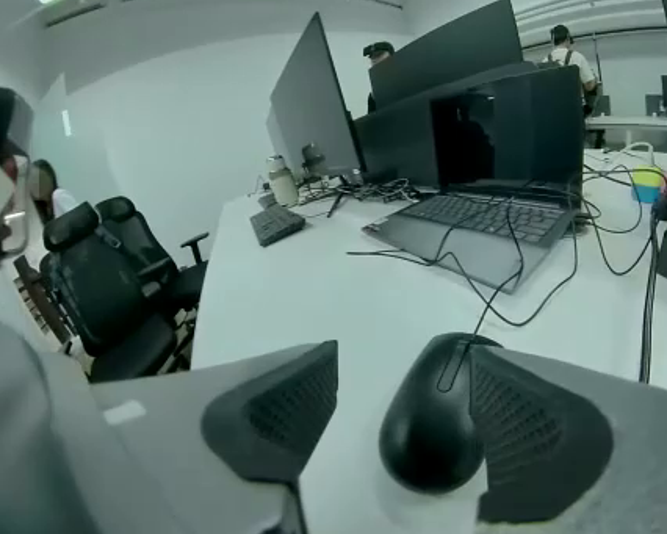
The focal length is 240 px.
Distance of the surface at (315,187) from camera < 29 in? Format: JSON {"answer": false}
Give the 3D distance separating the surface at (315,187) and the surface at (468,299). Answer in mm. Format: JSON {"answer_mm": 1087}
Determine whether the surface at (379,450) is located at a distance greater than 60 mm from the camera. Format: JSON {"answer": true}
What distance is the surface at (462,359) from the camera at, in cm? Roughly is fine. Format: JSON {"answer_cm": 13}
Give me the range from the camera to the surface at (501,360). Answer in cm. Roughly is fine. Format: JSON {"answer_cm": 7}
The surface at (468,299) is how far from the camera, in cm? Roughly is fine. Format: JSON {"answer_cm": 20}
